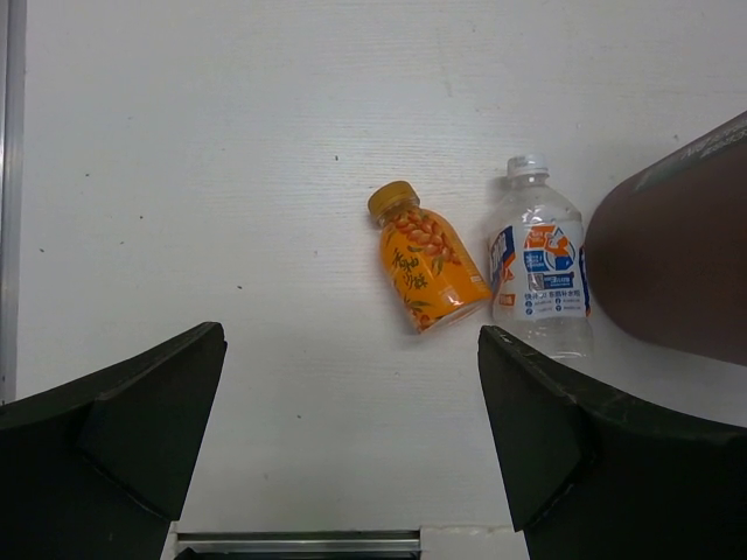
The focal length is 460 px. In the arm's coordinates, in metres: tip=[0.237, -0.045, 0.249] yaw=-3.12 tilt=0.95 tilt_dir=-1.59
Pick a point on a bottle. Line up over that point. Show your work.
Bottle: pixel (439, 285)
Where the gripper would land: (345, 322)
Offset right in the image ≈ 0.066 m
Offset up in the image ≈ 0.028 m
Image right, in the arm's axes = (cos(yaw), sin(yaw)) = (cos(-3.12), sin(-3.12)) = (-1.000, -0.022)
Image up, in the arm's axes = (-sin(yaw), cos(yaw)) = (0.022, -1.000)
Move = offset right × image right + offset up × image up = 0.066 × (-1.000, -0.022) + 0.028 × (0.022, -1.000) = (-0.065, -0.029) m
Target = tip + move = (0.237, -0.045) + (-0.065, -0.029) = (0.172, -0.074) m
Distance to move = √((-0.065)² + (-0.029)²) = 0.071 m
Already lined up (within 0.02 m)? 0.071 ≥ 0.02, so no
